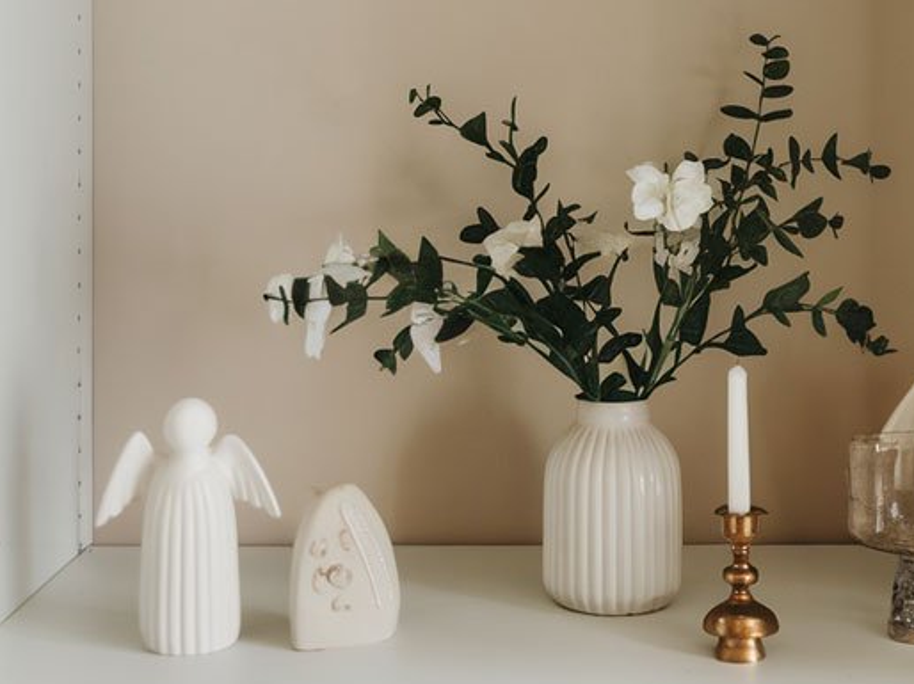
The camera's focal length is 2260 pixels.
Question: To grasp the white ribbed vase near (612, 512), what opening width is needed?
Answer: 0.1 m

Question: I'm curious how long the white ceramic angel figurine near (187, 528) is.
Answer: 0.2 m

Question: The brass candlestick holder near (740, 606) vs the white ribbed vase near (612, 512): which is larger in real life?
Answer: The white ribbed vase

